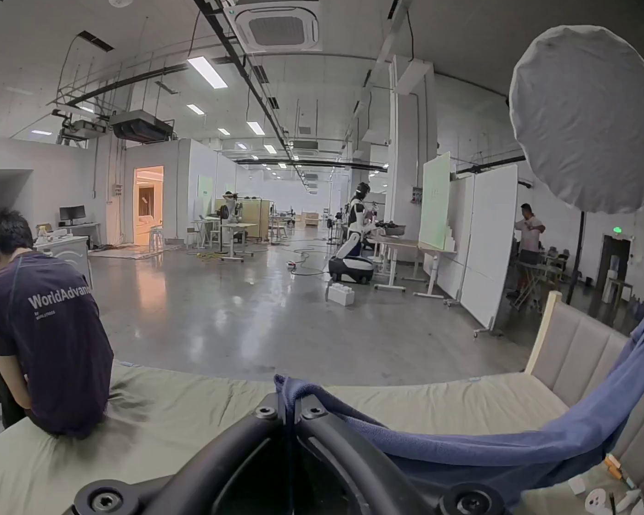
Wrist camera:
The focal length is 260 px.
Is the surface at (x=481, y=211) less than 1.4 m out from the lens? No.
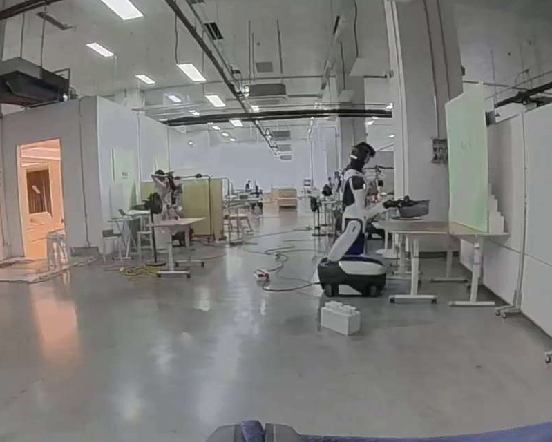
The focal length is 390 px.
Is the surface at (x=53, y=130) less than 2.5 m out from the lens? No.
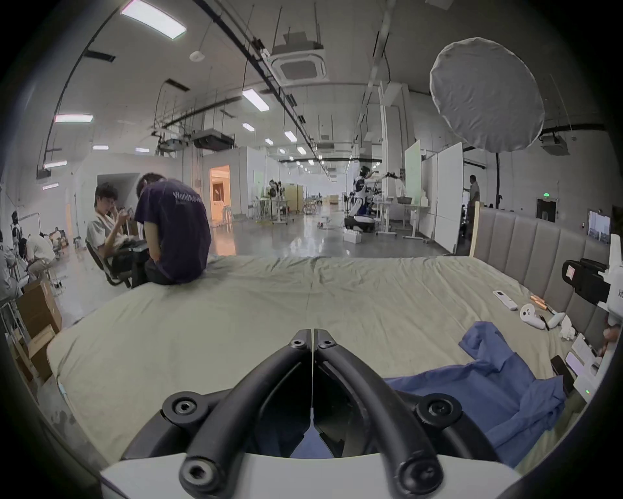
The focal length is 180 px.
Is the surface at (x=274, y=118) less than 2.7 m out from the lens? No.
